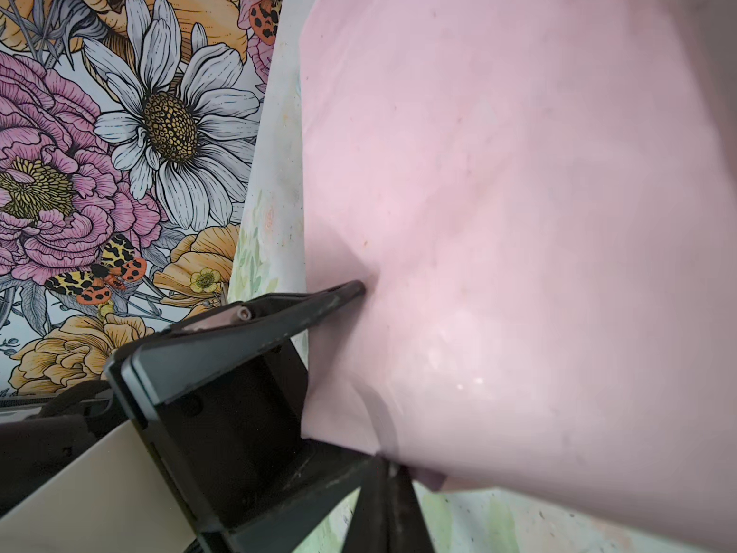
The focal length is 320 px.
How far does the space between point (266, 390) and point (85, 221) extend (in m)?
0.65

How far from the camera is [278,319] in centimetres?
10.6

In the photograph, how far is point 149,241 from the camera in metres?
0.65

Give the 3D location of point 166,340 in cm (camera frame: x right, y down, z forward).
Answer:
(-6.9, 2.1, 11.3)

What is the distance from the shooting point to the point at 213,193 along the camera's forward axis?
66.4 cm

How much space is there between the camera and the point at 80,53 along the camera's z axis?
511 millimetres

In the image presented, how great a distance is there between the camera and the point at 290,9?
48.8 cm

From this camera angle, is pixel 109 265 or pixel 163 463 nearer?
pixel 163 463

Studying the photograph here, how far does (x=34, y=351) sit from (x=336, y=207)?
0.83 metres

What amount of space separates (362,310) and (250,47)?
25.83 inches

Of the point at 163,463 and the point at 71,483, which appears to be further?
the point at 163,463

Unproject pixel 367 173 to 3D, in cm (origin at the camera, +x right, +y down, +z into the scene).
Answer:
(0.0, -3.2, 11.0)

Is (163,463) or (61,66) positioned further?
(61,66)

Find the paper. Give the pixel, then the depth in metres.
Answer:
(554, 237), 0.044 metres

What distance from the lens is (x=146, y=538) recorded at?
4.45 inches

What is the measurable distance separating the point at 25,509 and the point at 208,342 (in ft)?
0.19

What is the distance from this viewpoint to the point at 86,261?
621 millimetres

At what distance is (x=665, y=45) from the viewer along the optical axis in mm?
38
